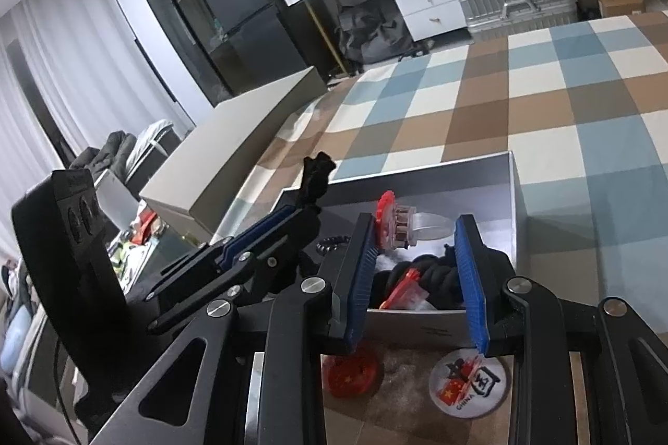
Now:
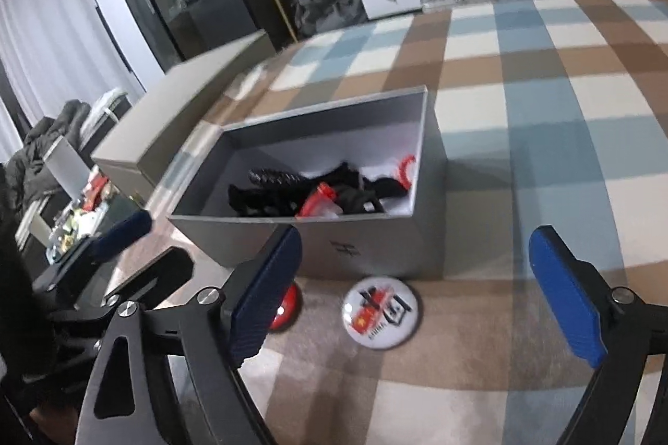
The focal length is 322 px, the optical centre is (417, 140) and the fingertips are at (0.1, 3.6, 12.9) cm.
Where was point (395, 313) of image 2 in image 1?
[484, 385]
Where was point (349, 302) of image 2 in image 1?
[436, 374]
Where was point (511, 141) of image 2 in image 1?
[591, 193]
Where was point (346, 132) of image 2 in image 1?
[424, 195]
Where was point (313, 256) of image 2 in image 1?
[399, 333]
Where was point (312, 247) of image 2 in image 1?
[399, 327]
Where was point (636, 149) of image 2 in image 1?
out of view
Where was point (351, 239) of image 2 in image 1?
[443, 326]
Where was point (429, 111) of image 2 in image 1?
[515, 175]
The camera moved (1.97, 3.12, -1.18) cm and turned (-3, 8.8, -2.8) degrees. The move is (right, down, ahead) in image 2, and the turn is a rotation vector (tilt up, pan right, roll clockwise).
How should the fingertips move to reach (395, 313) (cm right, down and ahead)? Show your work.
In image 1: (484, 385)
Lens distortion: too large to triangulate
Estimated depth ≈ 15.4 cm
Right of the camera ≈ -1.2 cm
Down from the camera ≈ 9.3 cm
From the fingertips = (right, down, depth) - fingertips = (-1.2, 9.3, 15.4) - (0.1, 3.6, 12.9) = (-1.3, 5.7, 2.5) cm
Between the fingers? no
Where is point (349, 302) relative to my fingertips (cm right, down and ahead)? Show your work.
In image 1: (436, 374)
Lens distortion: too large to triangulate
Estimated depth ≈ 16.3 cm
Right of the camera ≈ -3.8 cm
Down from the camera ≈ 9.2 cm
From the fingertips = (right, down, depth) - fingertips = (-3.8, 9.2, 16.3) - (0.1, 3.6, 12.9) = (-3.9, 5.6, 3.4) cm
Between the fingers? no
